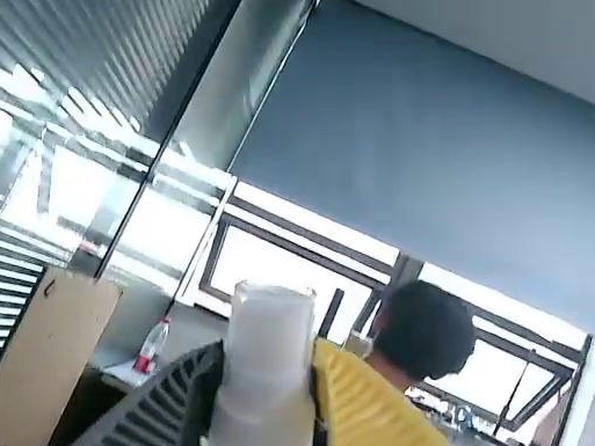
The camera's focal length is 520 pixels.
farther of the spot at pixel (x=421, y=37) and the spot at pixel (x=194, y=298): spot at pixel (x=194, y=298)
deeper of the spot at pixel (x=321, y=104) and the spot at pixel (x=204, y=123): spot at pixel (x=321, y=104)
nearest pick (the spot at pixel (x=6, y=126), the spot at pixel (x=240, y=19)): spot at pixel (x=6, y=126)
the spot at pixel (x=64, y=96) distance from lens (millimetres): 677
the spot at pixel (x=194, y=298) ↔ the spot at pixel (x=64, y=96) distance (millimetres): 1438
